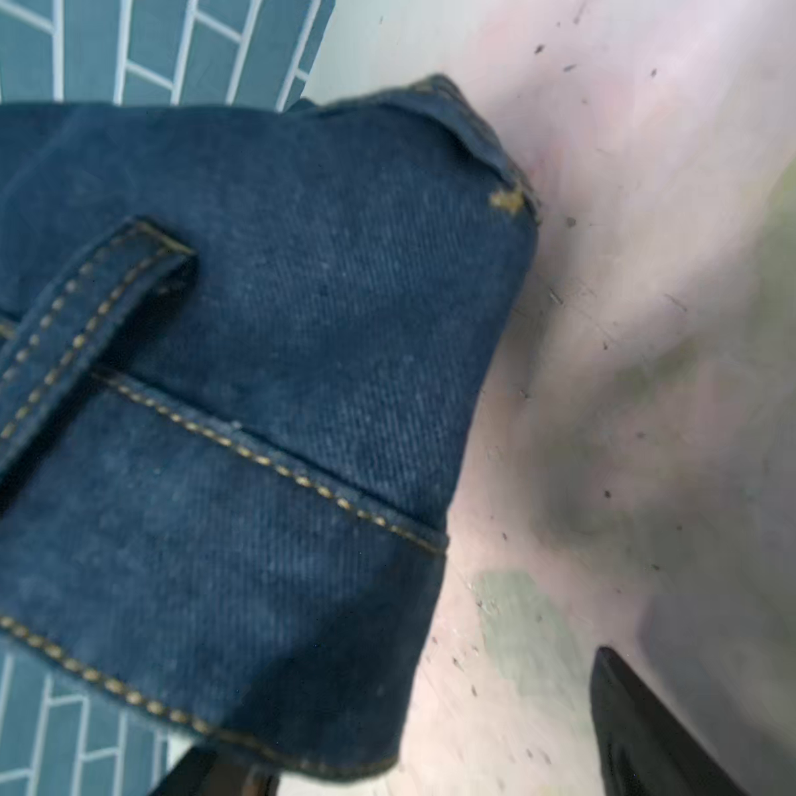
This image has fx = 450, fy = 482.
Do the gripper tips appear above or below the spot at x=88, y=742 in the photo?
above
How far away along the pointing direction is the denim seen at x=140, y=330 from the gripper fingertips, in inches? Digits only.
0.7
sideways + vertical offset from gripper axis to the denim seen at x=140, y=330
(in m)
left: 0.051 and up: 0.064
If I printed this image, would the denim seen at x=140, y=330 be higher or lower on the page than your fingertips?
higher
